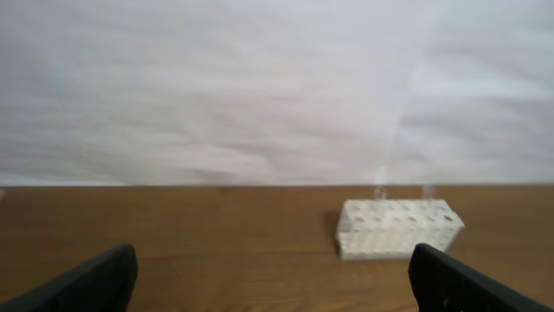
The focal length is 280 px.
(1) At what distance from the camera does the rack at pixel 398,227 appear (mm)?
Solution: 434
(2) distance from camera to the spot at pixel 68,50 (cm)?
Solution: 43
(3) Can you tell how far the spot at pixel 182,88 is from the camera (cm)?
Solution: 48
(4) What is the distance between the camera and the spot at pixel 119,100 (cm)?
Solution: 48
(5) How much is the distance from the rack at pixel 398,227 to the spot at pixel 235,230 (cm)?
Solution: 28
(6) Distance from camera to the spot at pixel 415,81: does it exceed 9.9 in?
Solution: yes
